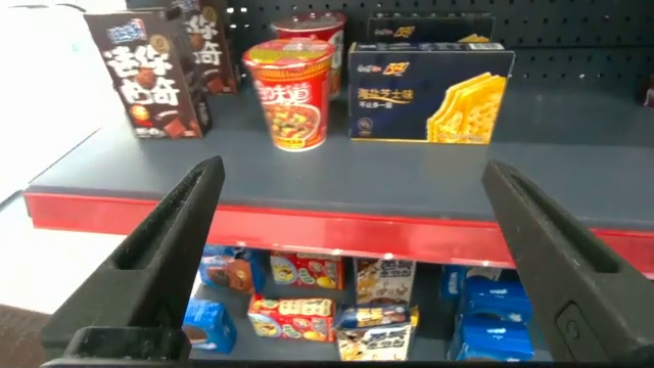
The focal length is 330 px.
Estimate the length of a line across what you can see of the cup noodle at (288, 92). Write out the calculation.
Physical span ≈ 12.3 cm
Opposite edges: (288, 39), (288, 150)
Apparent span = 150 - 39 = 111 px
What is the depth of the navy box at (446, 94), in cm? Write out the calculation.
Physical span ≈ 15.8 cm
Opposite edges: (348, 94), (503, 94)
Apparent span = 503 - 348 = 155 px
Depth = focal length * physical span / apparent span = 330 * 15.8 / 155 = 33.6 cm
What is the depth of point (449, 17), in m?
0.424
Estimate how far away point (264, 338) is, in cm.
61.6
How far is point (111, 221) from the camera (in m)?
0.335
